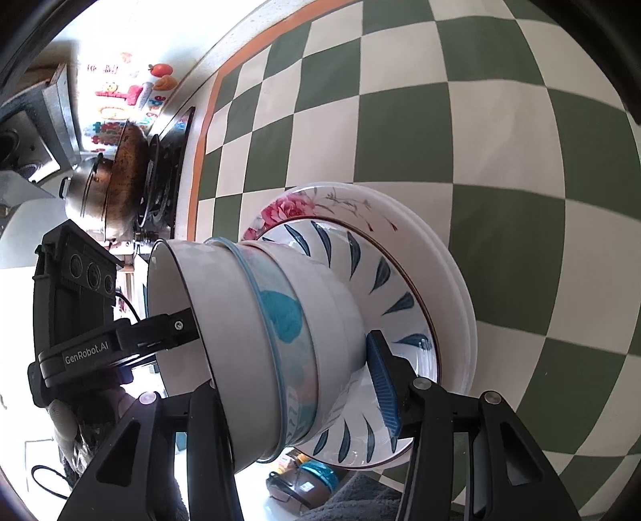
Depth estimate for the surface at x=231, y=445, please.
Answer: about 0.060 metres
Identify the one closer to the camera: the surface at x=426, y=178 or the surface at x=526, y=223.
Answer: the surface at x=526, y=223
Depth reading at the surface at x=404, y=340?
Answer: about 0.115 metres
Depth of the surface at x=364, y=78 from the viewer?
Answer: about 0.155 metres
